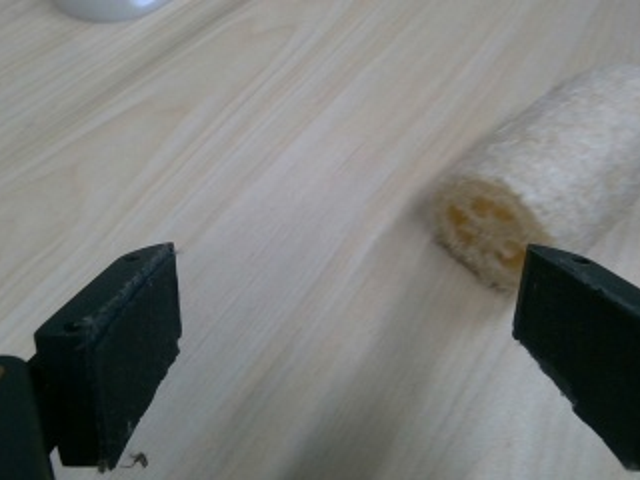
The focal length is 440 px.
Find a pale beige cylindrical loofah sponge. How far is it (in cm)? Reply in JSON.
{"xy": [541, 187], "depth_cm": 12.0}
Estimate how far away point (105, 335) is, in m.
0.066
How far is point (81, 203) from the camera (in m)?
0.167
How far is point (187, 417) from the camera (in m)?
0.131
